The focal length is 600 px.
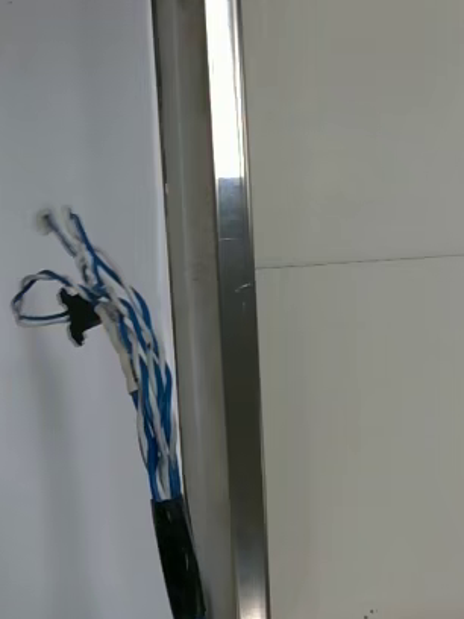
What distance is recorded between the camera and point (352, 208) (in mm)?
226

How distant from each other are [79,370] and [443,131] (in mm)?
161

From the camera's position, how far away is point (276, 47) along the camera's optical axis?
219mm

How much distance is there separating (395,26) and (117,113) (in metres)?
0.108

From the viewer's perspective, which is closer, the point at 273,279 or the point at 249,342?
the point at 249,342

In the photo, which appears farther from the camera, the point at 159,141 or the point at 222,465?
the point at 159,141

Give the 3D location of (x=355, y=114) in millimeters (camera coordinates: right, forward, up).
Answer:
(44, 227, 69)

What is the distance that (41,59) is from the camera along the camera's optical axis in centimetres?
19.5

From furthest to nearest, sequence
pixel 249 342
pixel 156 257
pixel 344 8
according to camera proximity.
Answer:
pixel 344 8 → pixel 156 257 → pixel 249 342

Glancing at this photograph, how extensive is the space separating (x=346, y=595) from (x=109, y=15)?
0.734ft

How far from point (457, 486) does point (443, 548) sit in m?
0.026

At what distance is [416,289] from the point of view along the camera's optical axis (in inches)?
9.16

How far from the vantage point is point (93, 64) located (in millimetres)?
200

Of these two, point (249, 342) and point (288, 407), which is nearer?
point (249, 342)

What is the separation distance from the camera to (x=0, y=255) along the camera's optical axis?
0.191 metres

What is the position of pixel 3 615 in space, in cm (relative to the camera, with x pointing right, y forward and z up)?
(-7.8, 18.9, -10.4)

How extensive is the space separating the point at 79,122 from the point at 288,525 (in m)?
0.160

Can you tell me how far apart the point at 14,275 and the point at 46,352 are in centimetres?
2.7

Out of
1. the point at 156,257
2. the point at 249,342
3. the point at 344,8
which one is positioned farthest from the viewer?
the point at 344,8

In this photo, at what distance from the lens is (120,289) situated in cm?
20.0

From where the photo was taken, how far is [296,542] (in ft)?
0.722

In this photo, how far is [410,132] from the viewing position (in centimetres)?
23.3

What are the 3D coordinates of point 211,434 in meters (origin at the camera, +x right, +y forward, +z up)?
(-0.007, 0.190, -0.040)
